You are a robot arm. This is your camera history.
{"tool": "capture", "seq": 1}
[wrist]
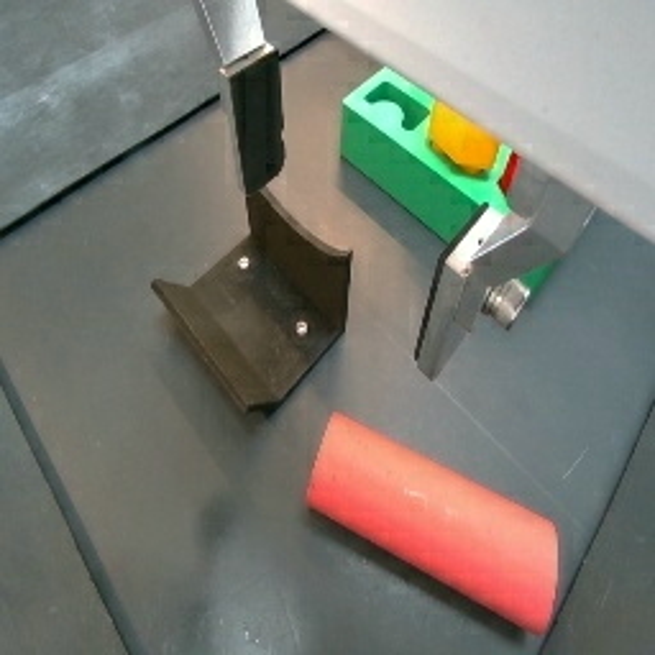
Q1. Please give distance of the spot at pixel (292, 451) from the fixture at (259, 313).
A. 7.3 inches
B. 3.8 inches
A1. B.

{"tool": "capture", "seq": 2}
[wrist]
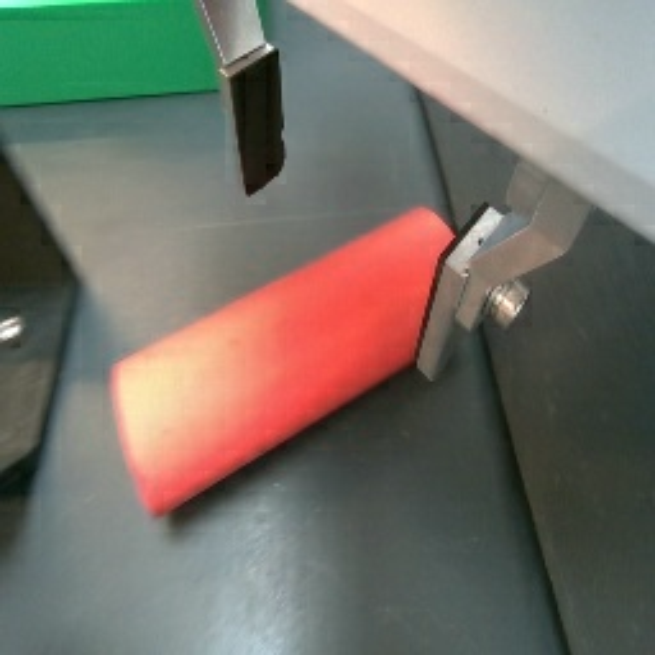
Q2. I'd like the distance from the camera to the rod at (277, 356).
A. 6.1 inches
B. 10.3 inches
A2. A.

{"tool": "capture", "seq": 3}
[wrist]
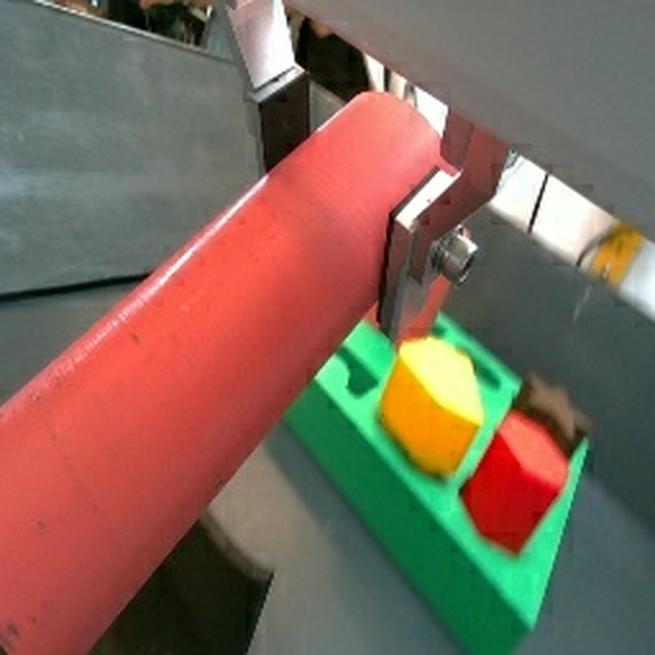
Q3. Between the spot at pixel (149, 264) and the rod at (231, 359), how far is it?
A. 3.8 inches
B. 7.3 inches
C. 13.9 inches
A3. C.

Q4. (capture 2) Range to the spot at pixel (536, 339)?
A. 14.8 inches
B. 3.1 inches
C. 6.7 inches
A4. C.

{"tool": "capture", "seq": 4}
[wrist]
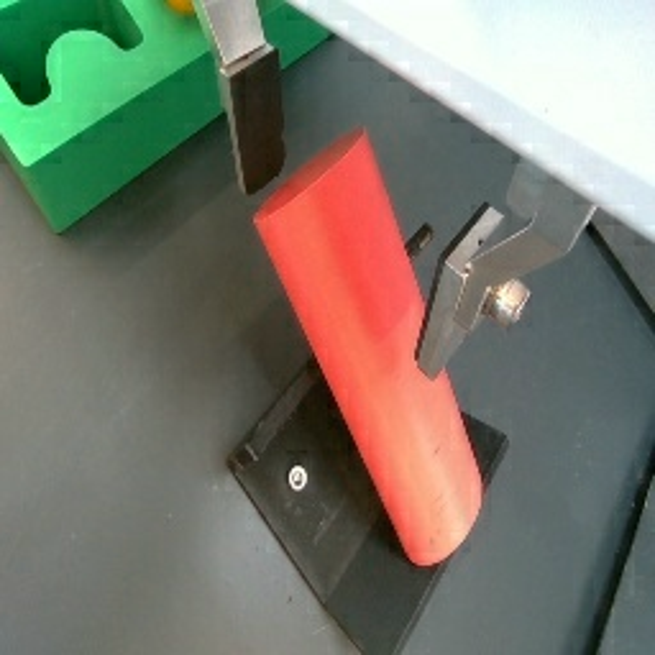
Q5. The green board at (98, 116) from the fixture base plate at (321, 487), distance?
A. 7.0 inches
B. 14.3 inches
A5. A.

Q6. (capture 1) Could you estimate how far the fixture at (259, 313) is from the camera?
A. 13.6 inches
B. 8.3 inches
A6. A.

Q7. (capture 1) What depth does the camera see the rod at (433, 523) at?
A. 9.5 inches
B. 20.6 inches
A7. A.

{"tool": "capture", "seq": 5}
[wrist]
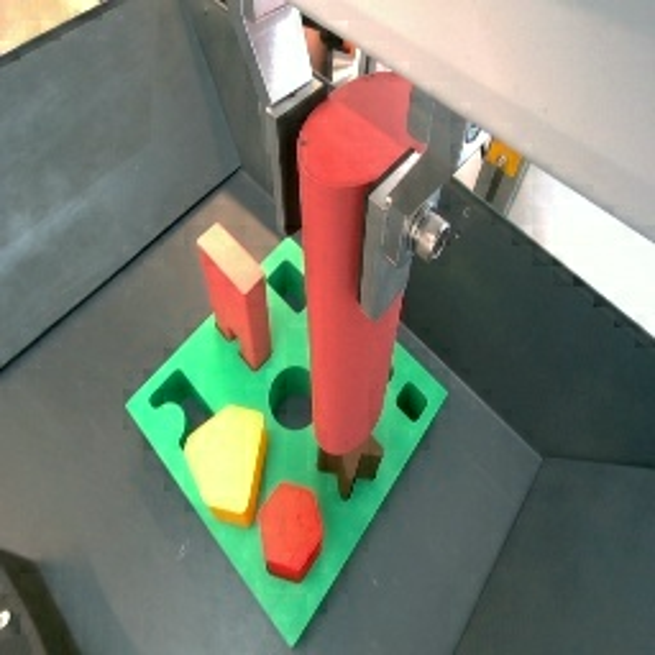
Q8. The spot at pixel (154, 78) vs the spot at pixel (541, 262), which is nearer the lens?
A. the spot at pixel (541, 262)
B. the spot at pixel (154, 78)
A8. A.

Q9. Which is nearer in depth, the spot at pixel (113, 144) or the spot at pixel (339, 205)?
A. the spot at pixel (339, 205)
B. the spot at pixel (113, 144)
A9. A.

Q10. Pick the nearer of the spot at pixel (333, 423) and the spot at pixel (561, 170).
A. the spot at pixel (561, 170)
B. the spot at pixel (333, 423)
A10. A.

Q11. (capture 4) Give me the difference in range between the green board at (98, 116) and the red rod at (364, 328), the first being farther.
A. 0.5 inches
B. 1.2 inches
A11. B.

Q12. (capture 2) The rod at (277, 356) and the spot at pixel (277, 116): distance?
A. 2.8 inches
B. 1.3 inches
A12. A.

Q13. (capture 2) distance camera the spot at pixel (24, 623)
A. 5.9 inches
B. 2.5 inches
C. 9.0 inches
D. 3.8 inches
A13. A.

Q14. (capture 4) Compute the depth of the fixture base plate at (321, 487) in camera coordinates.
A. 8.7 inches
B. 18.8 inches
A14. A.

